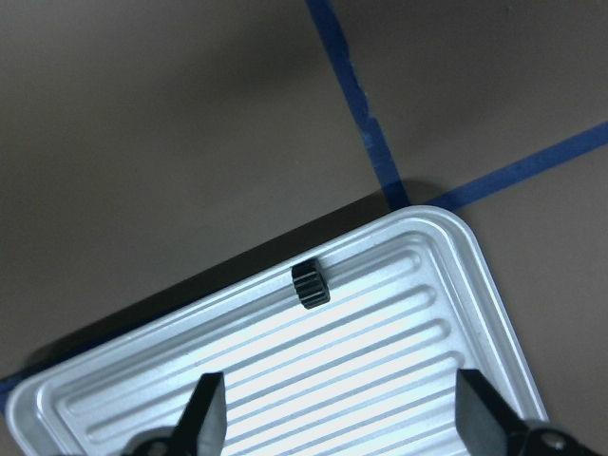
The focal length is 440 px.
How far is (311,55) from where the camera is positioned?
20.0 centimetres

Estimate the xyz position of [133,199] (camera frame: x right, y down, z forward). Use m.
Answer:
(-0.085, -0.014, 0.218)

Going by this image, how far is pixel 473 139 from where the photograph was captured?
207mm

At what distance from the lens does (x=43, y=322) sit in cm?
23.4

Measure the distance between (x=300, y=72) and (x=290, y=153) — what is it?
1.45 inches

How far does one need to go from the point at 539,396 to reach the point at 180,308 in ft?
0.61

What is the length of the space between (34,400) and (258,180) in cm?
16.9

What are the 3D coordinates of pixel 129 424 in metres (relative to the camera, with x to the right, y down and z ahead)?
(-0.097, 0.108, 0.243)

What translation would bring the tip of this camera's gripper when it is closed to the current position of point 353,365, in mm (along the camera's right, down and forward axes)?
(13, 14, 72)

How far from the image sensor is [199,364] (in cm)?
23.4

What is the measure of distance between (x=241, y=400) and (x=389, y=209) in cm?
12.9

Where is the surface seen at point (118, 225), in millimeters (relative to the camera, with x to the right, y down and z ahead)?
(-94, -1, 221)

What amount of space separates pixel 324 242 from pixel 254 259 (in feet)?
0.12

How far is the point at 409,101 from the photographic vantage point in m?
0.20

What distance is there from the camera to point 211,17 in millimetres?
198

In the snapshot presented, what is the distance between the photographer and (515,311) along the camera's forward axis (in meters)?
0.23

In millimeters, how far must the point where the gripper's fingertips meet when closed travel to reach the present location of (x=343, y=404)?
86

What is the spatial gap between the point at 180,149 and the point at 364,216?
0.09m

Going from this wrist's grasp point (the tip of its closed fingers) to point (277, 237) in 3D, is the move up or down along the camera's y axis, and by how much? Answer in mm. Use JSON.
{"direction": "up", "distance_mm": 53}

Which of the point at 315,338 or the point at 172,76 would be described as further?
the point at 315,338

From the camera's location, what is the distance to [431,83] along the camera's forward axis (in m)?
0.20

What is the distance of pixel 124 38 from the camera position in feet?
0.66

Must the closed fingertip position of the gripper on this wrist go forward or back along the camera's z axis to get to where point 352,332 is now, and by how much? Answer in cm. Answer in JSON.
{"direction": "forward", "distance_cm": 6.8}

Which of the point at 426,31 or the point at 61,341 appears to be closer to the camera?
the point at 426,31

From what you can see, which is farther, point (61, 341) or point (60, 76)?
point (61, 341)
